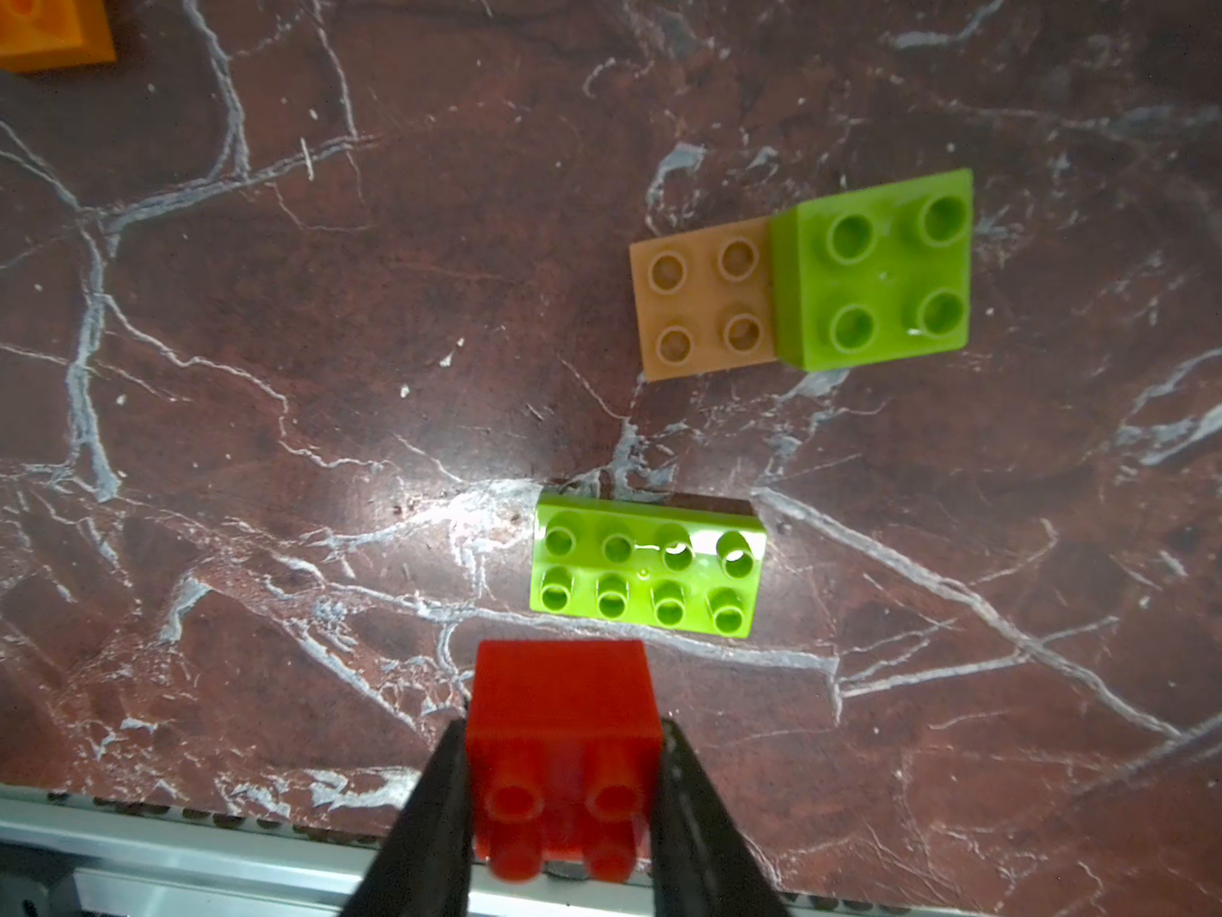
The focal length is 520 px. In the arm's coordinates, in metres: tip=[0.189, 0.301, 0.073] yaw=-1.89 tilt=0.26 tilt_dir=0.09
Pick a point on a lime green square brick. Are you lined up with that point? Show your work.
Lime green square brick: at (625, 562)
Where the gripper would land: (562, 744)
Error right in the picture ≈ 0.012 m
Error up in the picture ≈ 0.011 m
Picture right, in the arm's axes = (cos(yaw), sin(yaw)) = (cos(-1.89), sin(-1.89)) = (-0.314, -0.949)
Picture up, in the arm's axes = (-sin(yaw), cos(yaw)) = (0.949, -0.314)
Move = error right · picture right + error up · picture up = 0.012 · (-0.314, -0.949) + 0.011 · (0.949, -0.314) = (0.007, -0.015) m
Goal = tip + move = (0.189, 0.301) + (0.007, -0.015) = (0.196, 0.286) m
Length of the move = √(0.007² + (-0.015)²) = 0.017 m
Lined up (within 0.02 m)? 0.017 < 0.02, so yes
